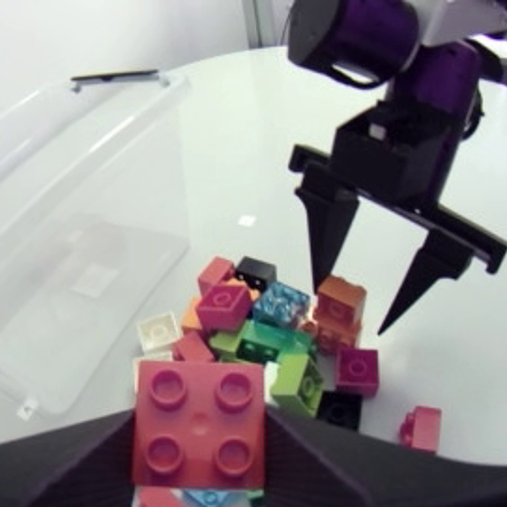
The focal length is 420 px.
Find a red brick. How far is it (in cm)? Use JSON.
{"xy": [201, 429], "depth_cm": 9.6}
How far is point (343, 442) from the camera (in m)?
0.070
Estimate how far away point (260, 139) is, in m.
0.574
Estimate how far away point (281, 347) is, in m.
0.304
